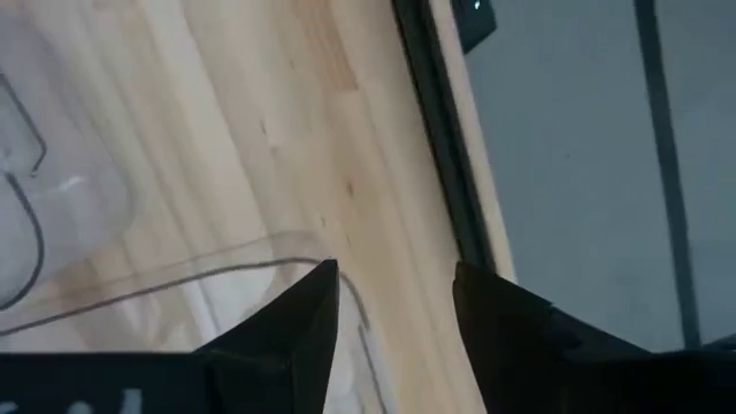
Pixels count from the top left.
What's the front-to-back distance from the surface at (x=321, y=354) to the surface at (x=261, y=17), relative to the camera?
~167 mm.
